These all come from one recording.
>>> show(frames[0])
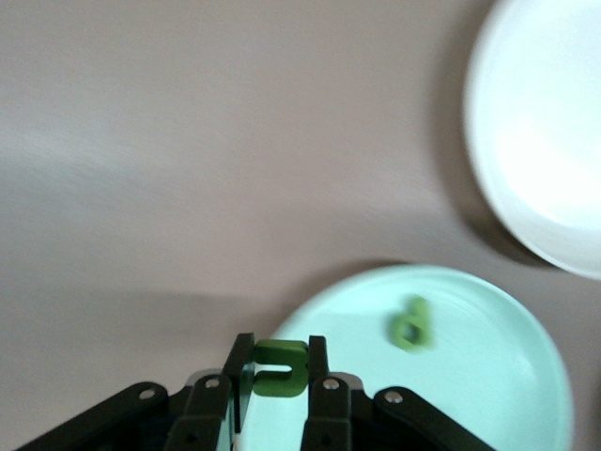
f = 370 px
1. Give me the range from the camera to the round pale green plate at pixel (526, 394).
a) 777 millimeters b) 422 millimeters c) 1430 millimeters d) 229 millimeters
d) 229 millimeters
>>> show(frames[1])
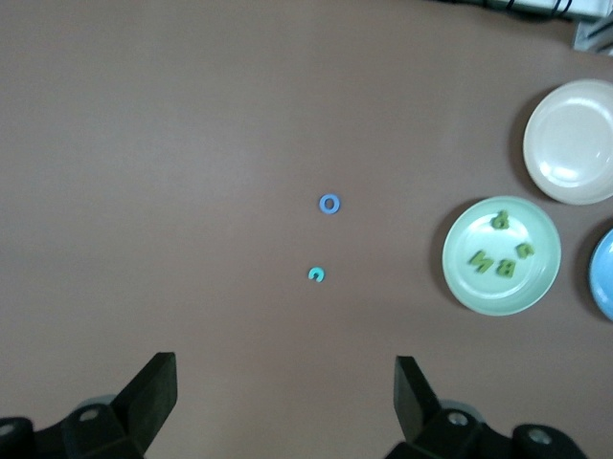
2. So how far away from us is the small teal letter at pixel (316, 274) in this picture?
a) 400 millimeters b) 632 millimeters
b) 632 millimeters
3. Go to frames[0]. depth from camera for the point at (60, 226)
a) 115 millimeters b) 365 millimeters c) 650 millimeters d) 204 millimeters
d) 204 millimeters
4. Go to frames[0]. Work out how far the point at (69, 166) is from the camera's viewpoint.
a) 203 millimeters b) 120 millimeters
a) 203 millimeters
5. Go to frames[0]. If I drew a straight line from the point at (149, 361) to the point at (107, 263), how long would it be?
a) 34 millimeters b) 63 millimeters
b) 63 millimeters
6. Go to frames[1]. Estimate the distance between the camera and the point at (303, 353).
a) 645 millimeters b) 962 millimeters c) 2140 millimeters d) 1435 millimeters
a) 645 millimeters
